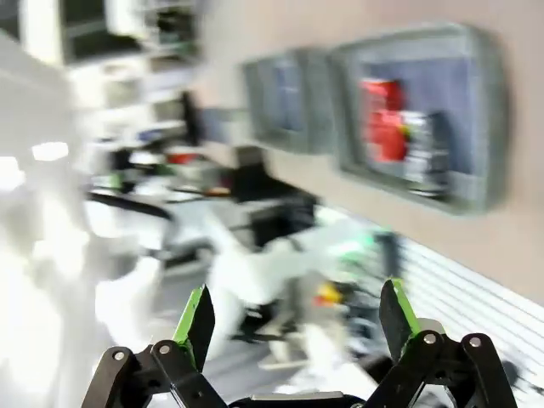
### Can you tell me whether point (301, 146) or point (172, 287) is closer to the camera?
point (301, 146)

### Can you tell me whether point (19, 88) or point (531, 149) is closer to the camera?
point (531, 149)

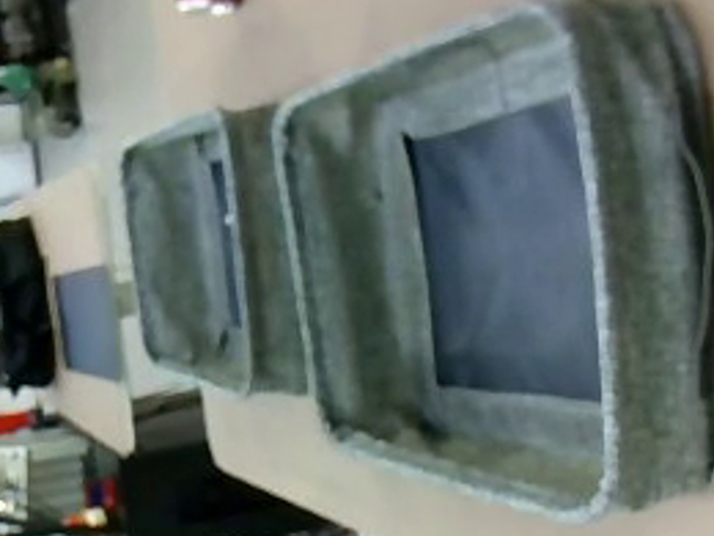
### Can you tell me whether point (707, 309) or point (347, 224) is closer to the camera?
point (707, 309)

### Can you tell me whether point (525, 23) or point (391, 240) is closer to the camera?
point (525, 23)

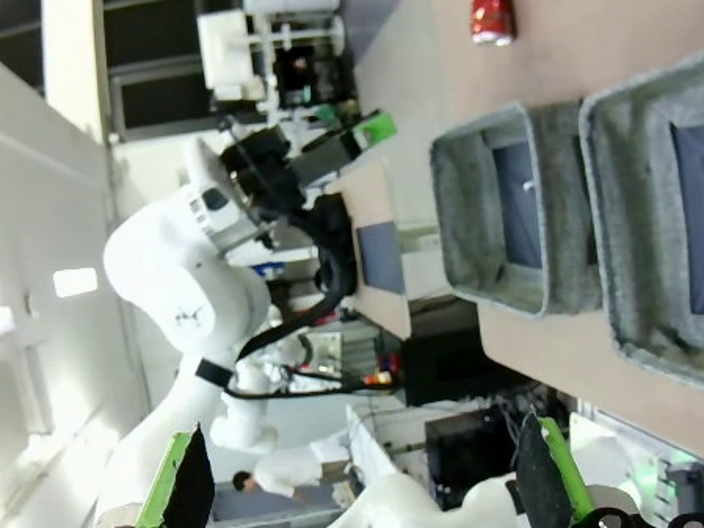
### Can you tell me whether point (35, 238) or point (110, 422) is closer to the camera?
point (35, 238)

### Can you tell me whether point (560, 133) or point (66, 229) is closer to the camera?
point (560, 133)

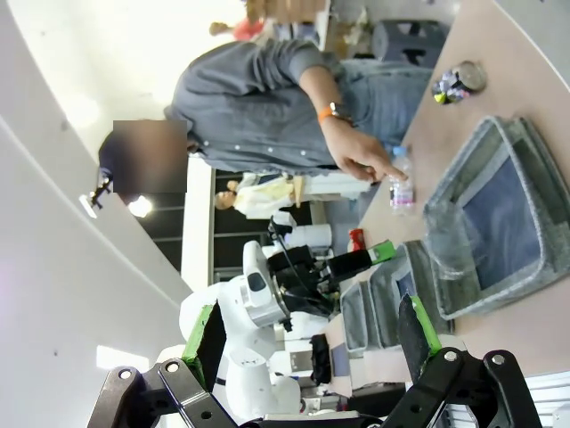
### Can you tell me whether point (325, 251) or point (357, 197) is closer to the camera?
point (357, 197)

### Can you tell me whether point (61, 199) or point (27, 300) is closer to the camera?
point (27, 300)

